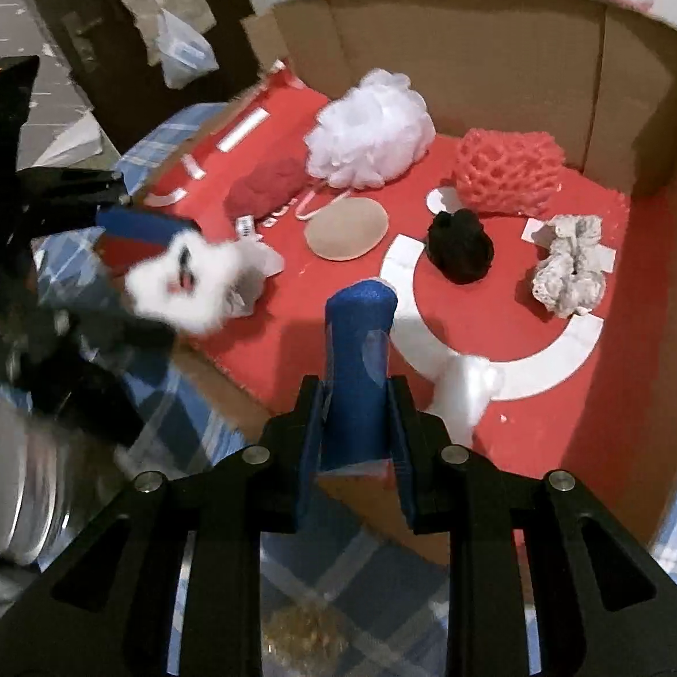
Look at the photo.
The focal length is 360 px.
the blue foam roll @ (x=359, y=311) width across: 20 millimetres
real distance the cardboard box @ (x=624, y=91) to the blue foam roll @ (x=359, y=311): 217 millimetres
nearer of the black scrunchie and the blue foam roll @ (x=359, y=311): the blue foam roll
